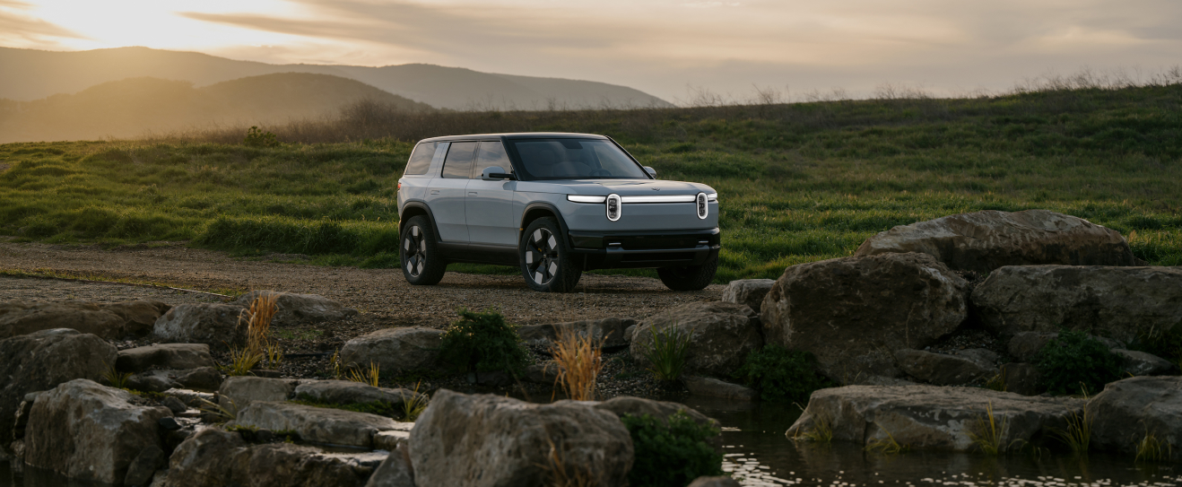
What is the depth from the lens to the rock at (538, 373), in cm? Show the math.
Opposite edges: (523, 372), (558, 372)
Real size parallel to the image plane: about 27.1 cm
Size in pixels = 558 - 523 = 35 px
Focal length: about 1010 px
Depth = focal length * real size / size in pixels = 1010 * 27.1 / 35 = 782.0 cm
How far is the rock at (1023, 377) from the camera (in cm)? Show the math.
Opposite edges: (1003, 379), (1039, 379)
Real size parallel to the image plane: about 26.7 cm
Size in pixels = 1039 - 1003 = 36 px
Depth = focal length * real size / size in pixels = 1010 * 26.7 / 36 = 749.1 cm
